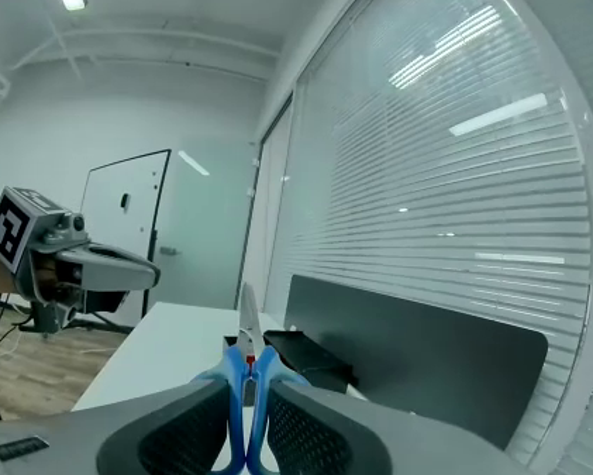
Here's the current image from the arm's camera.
Quick one: depth of point (x=269, y=150) (feet)?

6.7 feet.

What is the distance between the camera and point (x=130, y=121) (feet)?

6.1 feet.

What is the range offset of point (x=183, y=207) behind point (x=304, y=320) (feet)?

4.1 feet.

